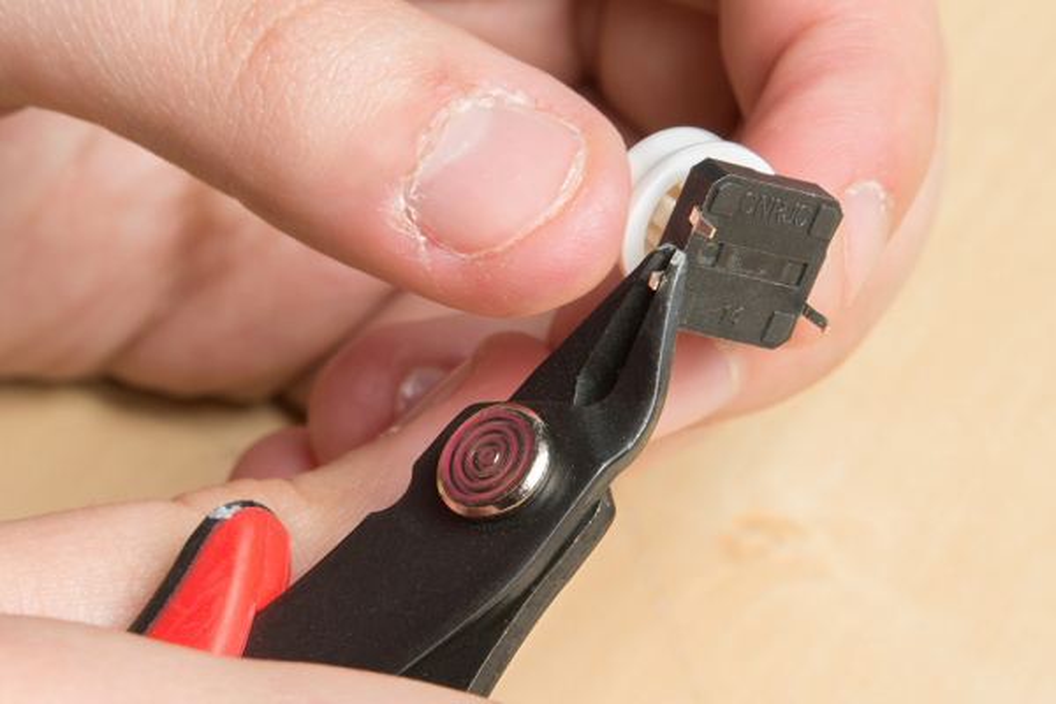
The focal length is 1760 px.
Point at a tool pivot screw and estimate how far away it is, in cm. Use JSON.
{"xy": [493, 462], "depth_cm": 12.8}
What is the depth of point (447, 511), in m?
0.130
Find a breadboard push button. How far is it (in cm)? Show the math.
Location: (750, 252)
Edge pixels: (747, 168), (752, 344)
Size in the image = sqrt((752 - 747)^2 + (344 - 168)^2) = 176 px
True size: about 1.3 cm
Depth = focal length * true size / size in the image = 1760 * 1.3 / 176 = 13.0 cm
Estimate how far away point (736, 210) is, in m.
0.130
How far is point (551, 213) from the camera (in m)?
0.131
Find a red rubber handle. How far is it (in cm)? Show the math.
Location: (220, 581)
Edge pixels: (169, 641), (273, 514)
Size in the image = sqrt((273 - 169)^2 + (641 - 514)^2) = 164 px
True size: about 1.2 cm
Depth = focal length * true size / size in the image = 1760 * 1.2 / 164 = 12.9 cm
